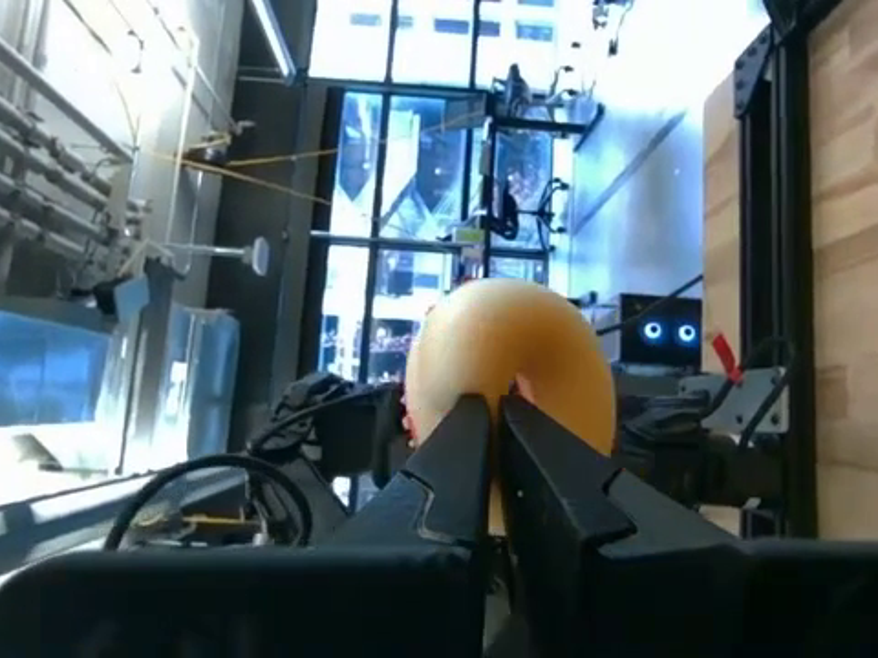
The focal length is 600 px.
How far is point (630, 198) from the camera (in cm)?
333.8
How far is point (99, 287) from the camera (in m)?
2.875
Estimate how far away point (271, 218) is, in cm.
449.6
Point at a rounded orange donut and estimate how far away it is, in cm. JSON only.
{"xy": [509, 373], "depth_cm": 11.0}
